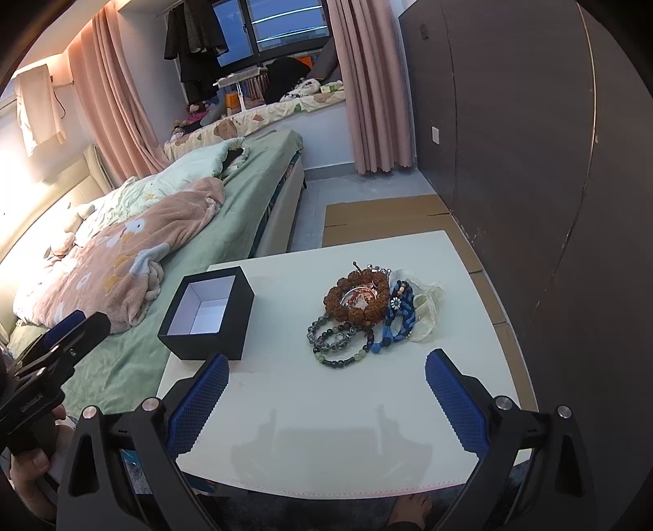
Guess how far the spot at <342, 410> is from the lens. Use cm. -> 23.4
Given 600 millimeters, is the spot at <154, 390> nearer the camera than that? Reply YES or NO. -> YES
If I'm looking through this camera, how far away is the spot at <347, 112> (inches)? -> 57.7
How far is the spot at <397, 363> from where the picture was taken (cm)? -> 25.9
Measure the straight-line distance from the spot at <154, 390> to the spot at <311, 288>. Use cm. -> 29.1
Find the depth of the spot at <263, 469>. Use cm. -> 19.5
